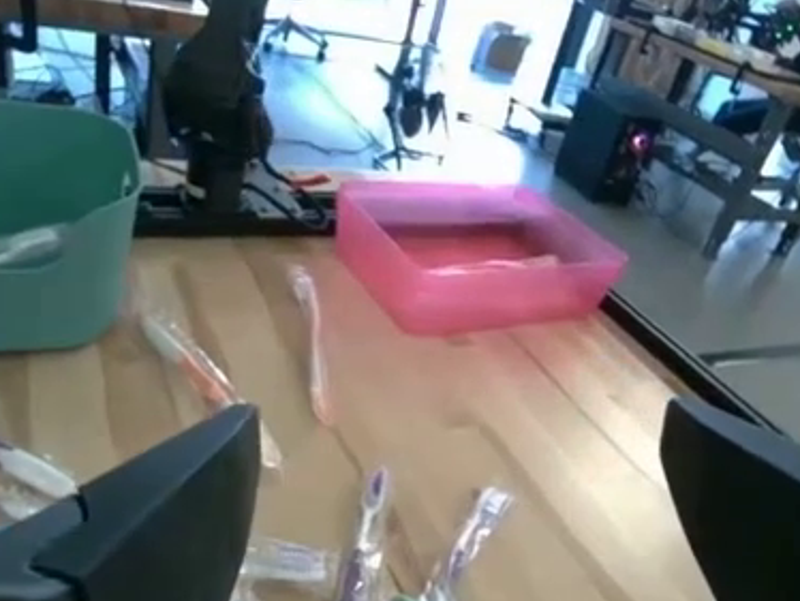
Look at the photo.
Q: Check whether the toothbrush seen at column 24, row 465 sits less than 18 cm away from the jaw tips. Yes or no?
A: No.
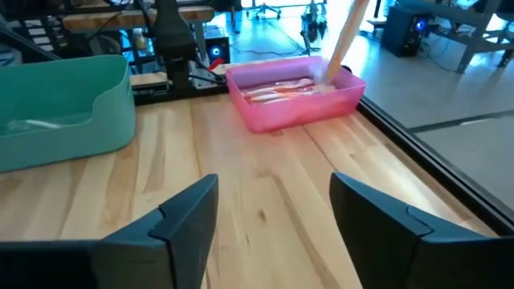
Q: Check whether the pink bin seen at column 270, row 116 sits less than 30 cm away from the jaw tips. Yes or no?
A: No.
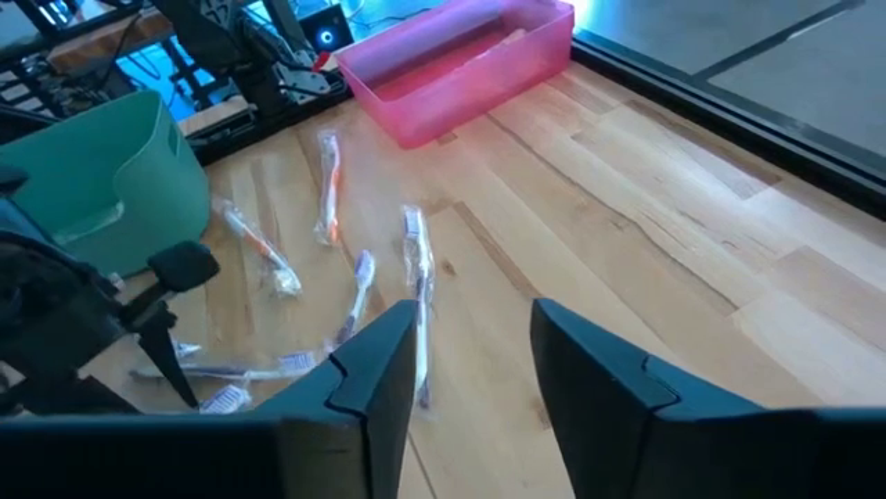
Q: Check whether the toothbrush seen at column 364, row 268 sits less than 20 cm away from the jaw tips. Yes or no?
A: No.
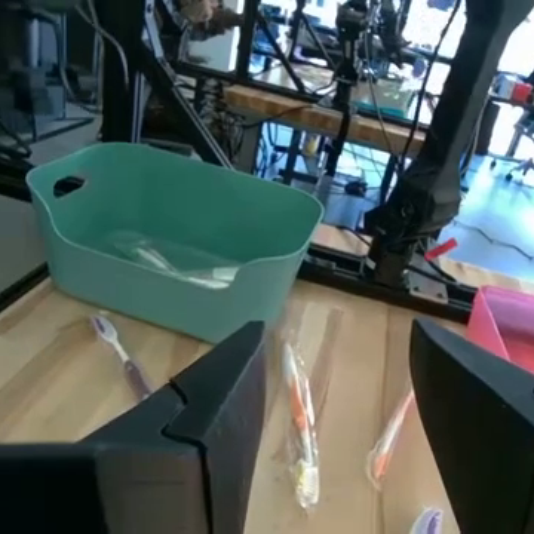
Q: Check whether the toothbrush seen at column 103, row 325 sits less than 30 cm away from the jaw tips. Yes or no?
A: No.
